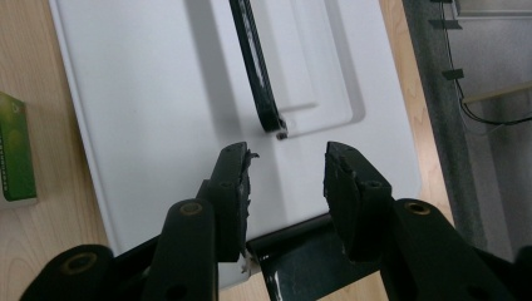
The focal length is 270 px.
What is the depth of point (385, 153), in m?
0.16
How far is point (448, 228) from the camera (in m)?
0.06
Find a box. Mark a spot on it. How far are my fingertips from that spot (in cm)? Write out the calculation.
Where the fingertips would meet: at (287, 166), depth ≈ 11.2 cm
Box: at (19, 191), depth ≈ 19.8 cm
Ahead = object depth - fingertip depth = 19.8 - 11.2 = 8.6 cm
Right of the fingertips ≈ -18.9 cm
Down from the fingertips ≈ 2.4 cm
Total distance = sqrt(ahead^2 + right^2 + down^2) = sqrt(8.6^2 + (-18.9)^2 + 2.4^2) = 20.9 cm
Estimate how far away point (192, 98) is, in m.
0.13
